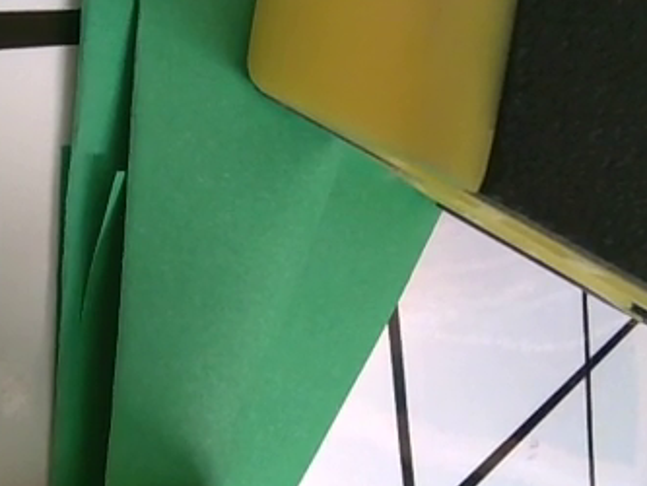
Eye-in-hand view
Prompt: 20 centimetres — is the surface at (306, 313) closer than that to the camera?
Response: Yes.

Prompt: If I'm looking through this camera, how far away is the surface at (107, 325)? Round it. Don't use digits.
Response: Nine centimetres.

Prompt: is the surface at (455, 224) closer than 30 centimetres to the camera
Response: Yes.

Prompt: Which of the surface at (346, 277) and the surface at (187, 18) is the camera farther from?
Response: The surface at (346, 277).

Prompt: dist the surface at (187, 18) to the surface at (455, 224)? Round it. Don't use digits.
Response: Nine centimetres.

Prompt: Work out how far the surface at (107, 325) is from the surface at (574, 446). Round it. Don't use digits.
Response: Seventeen centimetres.

